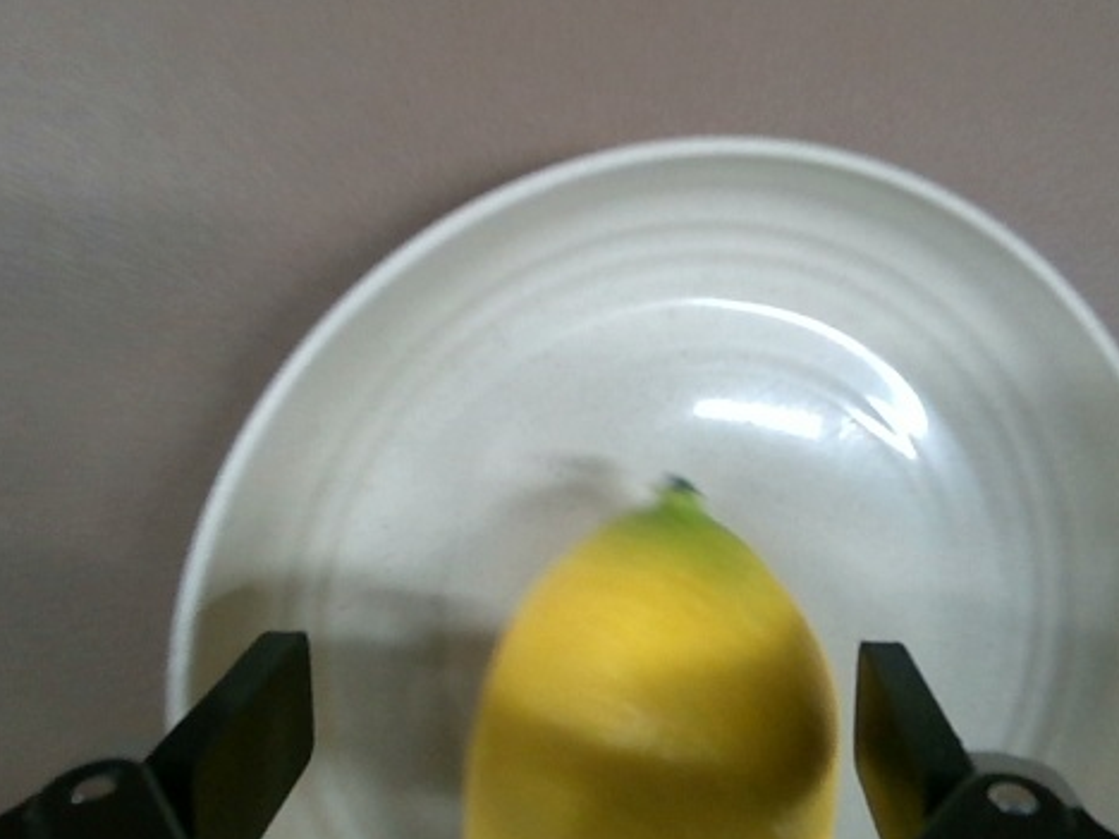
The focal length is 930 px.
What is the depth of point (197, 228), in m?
0.17
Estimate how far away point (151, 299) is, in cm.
17.1
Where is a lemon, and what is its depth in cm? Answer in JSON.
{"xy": [658, 720], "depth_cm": 13.4}
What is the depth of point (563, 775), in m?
0.14
